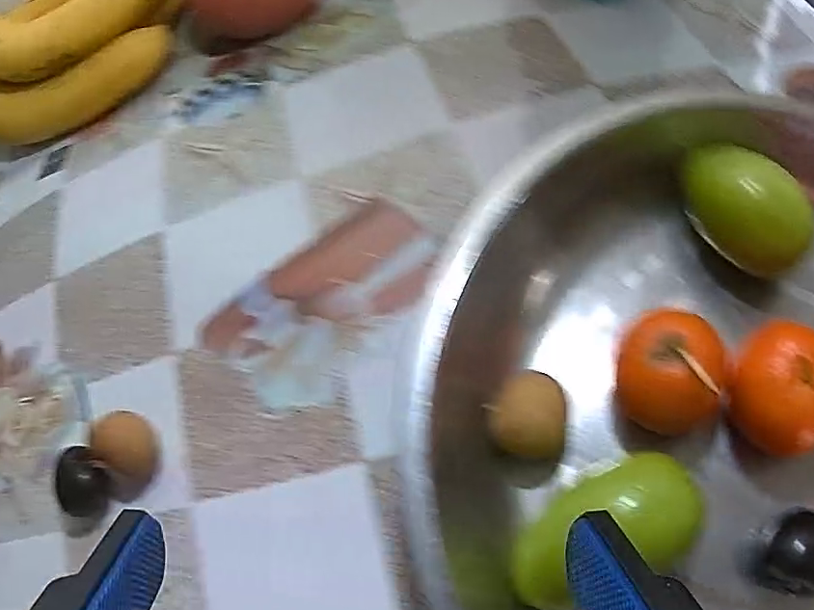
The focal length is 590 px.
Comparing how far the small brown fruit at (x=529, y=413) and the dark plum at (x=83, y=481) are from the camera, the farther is the dark plum.
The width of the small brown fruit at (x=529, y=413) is 2.4cm.
